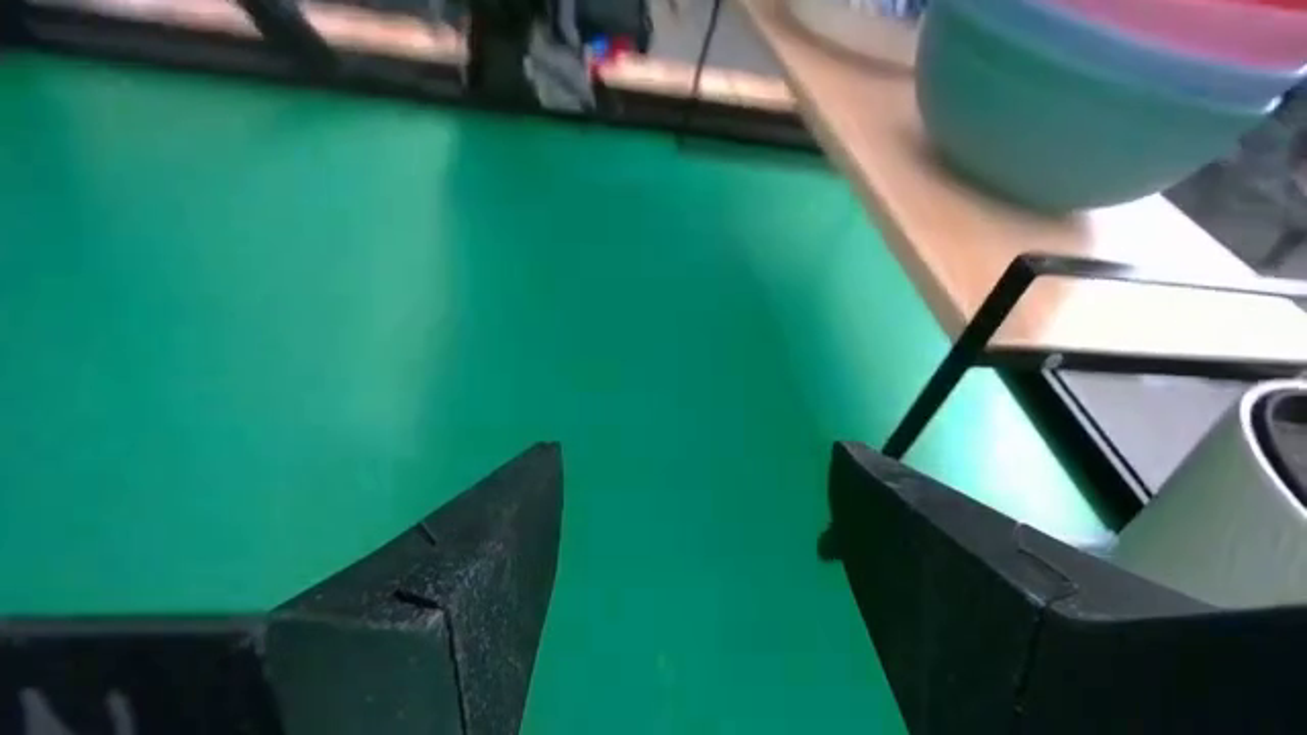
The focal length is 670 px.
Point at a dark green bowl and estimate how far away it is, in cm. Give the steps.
Position in the image: (1073, 141)
Edges: (918, 79), (1191, 170)
Size in pixels = √((1191 - 918)² + (170 - 79)²) = 288 px
True size ≈ 11.7 cm
Distance = focal length × true size / size in pixels = 670 × 11.7 / 288 = 27.2 cm
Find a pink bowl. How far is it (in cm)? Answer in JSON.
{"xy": [1246, 41], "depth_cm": 22.4}
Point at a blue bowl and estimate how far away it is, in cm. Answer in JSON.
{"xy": [1114, 54], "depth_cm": 23.5}
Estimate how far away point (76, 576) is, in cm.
25.0
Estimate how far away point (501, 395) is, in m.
0.359
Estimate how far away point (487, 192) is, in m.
0.499
